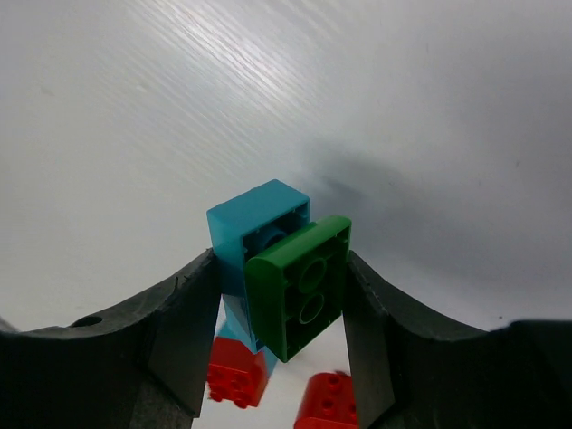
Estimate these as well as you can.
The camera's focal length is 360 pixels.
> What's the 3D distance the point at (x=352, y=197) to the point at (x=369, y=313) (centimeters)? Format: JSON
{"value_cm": 7.9}
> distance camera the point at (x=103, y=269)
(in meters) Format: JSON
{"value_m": 0.256}
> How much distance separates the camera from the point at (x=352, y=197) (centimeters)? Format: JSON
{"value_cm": 16.2}
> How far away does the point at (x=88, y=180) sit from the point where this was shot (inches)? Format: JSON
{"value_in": 8.5}
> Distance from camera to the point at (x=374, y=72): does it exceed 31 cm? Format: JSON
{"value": false}
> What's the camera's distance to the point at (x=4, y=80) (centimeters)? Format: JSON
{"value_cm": 19.9}
